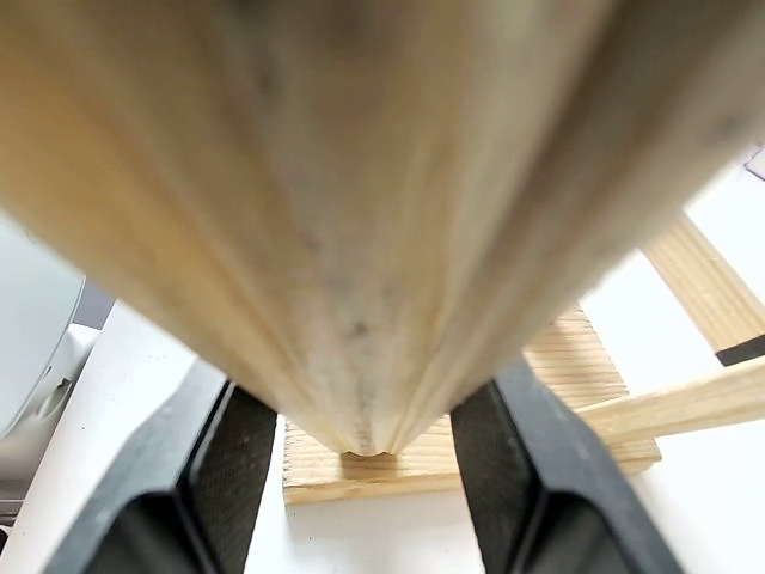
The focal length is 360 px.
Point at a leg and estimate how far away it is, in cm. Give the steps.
Location: (360, 203)
Opposite edges: (23, 227), (667, 227)
Size in the image = 667 - 23 = 644 px
Actual size: about 7.3 cm
Distance = focal length * actual size / size in the image = 360 * 7.3 / 644 = 4.1 cm
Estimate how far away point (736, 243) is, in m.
0.388
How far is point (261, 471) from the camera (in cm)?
8.0
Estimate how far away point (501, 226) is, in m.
0.041
